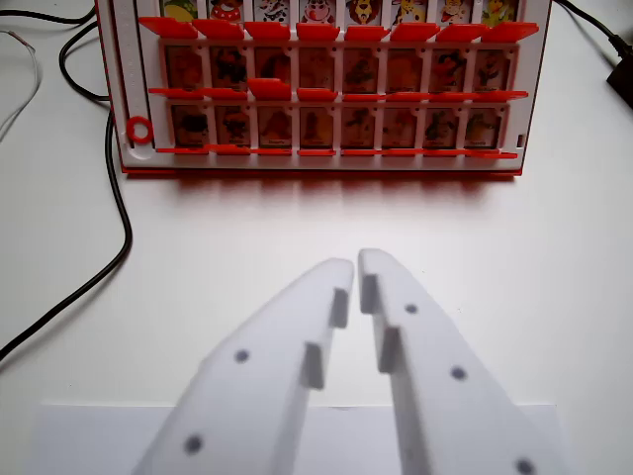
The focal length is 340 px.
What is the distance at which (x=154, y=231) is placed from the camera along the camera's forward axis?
0.812 ft

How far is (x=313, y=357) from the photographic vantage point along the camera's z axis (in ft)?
0.23

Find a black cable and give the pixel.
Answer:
[119, 201]

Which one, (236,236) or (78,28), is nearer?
(236,236)

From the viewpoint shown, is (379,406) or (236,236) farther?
(236,236)

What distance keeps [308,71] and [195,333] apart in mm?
194

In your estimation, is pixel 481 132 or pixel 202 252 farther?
pixel 481 132

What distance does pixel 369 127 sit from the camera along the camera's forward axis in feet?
0.85

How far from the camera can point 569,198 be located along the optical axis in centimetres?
26.8

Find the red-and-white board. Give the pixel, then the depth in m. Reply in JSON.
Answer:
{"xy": [325, 163], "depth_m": 0.263}

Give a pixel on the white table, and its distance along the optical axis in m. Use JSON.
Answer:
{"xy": [554, 228], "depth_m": 0.255}

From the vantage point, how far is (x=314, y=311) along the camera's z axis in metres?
0.08

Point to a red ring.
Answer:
(139,131)

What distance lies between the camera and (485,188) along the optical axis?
0.893ft

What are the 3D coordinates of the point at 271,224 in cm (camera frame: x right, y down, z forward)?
(-3.6, -0.2, 25.2)

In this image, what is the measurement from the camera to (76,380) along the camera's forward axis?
0.20 meters

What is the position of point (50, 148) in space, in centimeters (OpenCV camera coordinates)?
(-22.3, -6.5, 28.3)

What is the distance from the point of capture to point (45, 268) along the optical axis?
232 mm

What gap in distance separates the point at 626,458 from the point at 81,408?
0.987ft

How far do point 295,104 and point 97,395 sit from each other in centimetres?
22.2

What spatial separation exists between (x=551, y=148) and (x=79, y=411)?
0.39 meters
